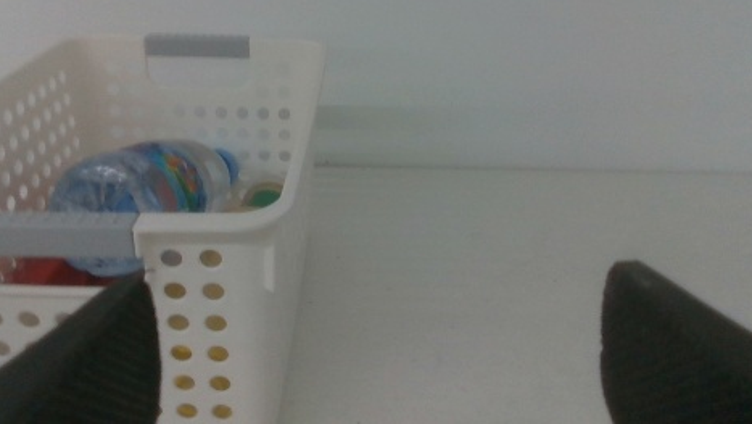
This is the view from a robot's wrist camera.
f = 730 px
Measured from the fingertips, the bottle seen at [169, 174] is 30 centimeters away.
